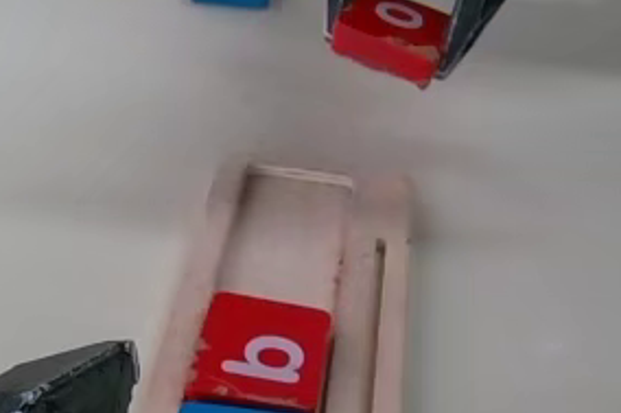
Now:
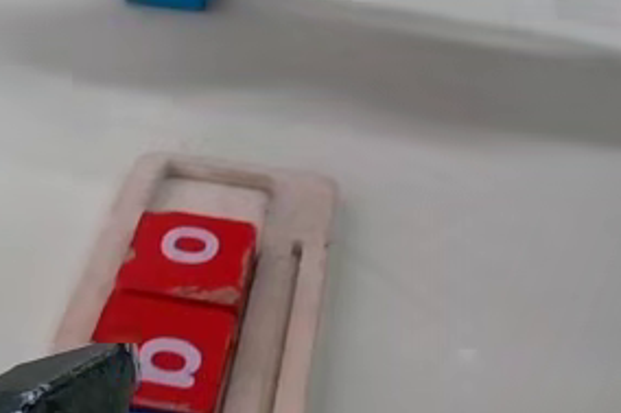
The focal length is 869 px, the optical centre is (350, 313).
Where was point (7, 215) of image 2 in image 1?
[102, 217]
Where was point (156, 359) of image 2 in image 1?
[262, 356]
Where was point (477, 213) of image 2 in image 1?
[546, 206]
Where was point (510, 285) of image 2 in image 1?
[582, 277]
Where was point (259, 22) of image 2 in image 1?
[321, 18]
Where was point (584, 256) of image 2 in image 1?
out of view
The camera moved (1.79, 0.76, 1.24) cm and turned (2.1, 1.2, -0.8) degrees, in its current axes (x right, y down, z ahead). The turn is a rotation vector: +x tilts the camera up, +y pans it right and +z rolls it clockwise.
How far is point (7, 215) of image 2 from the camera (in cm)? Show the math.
In image 1: (102, 217)
Lens distortion: small
With the camera's turn undone = (102, 217) rotated by (-2.1, -1.2, 0.8) degrees = (84, 245)
Parallax in x = 84 − 7 = 77 px
Pixels from centre = 84 − 350 = -266 px
Depth = (focal length × move right − pixels from centre × move ahead) ÷ parallax = (869 × 1.79 − (-266) × 1.24) ÷ 77 = (1555.51 − (-329.84)) ÷ 77 = 1885.35 ÷ 77 = 24.5 cm
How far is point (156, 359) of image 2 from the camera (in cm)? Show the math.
In image 1: (262, 356)
Lens distortion: small
With the camera's turn undone = (262, 356) rotated by (-2.1, -1.2, 0.8) degrees = (243, 387)
Parallax in x = 243 − 156 = 87 px
Pixels from centre = 243 − 350 = -107 px
Depth = (focal length × move right − pixels from centre × move ahead) ÷ parallax = (869 × 1.79 − (-107) × 1.24) ÷ 87 = (1555.51 − (-132.68)) ÷ 87 = 1688.19 ÷ 87 = 19.4 cm
